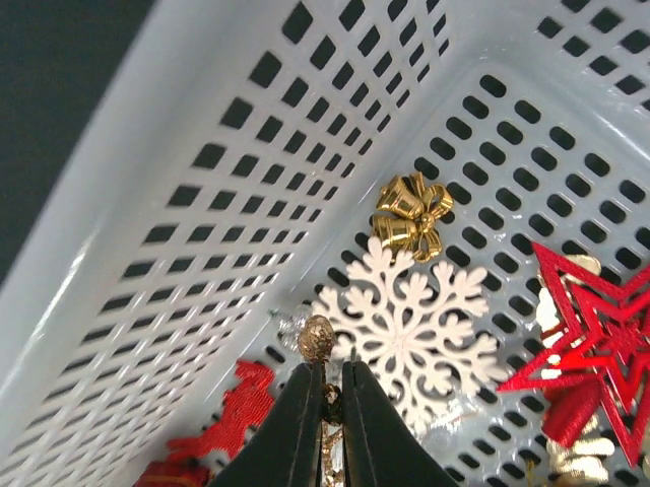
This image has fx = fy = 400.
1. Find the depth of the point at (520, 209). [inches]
Approximately 5.9 in.
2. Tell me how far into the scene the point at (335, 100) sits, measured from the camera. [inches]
That's 4.1 in.
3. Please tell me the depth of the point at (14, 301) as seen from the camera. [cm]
It's 7.9 cm away.
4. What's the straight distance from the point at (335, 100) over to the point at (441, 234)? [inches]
Just about 3.0 in.
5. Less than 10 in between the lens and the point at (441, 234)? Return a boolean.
true
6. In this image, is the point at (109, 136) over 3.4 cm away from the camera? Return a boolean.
true
